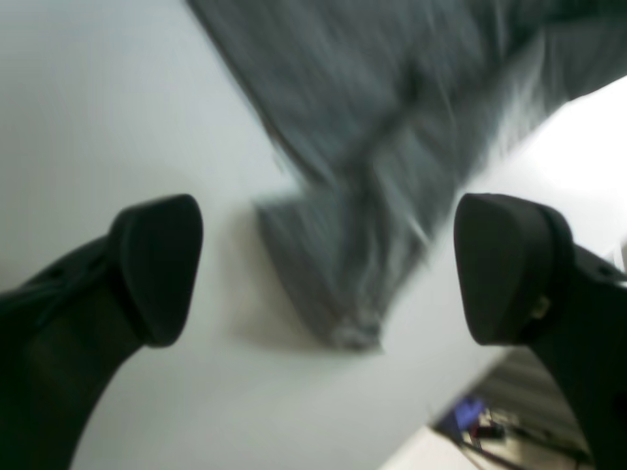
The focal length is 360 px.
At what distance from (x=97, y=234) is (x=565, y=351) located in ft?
0.558

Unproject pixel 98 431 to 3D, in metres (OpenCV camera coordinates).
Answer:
(-0.089, 0.082, 0.151)

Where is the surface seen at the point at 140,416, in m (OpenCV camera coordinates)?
(-0.075, 0.079, 0.158)

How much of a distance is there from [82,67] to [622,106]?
0.469 m

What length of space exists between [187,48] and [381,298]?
16.4cm

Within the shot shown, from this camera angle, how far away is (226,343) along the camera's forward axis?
0.176 meters

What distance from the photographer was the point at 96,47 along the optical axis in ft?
0.531

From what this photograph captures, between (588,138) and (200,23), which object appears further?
(588,138)

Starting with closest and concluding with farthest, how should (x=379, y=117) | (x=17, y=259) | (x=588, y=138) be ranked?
(x=17, y=259), (x=379, y=117), (x=588, y=138)

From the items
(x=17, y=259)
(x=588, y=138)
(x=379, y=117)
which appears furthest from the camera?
(x=588, y=138)

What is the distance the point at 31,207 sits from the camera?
0.149 metres

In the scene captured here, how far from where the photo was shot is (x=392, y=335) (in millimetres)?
210

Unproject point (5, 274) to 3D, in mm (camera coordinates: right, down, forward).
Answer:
(-119, 15, 144)

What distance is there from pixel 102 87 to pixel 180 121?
1.30 inches

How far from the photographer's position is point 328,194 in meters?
0.198

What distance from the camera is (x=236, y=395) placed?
6.88 inches

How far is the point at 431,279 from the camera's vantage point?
0.224 meters

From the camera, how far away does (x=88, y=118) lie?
15.9 centimetres

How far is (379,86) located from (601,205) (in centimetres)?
28.2

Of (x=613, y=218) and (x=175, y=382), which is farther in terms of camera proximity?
(x=613, y=218)

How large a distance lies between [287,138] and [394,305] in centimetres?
11.5

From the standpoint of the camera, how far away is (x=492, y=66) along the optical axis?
252 millimetres

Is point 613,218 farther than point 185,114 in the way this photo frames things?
Yes
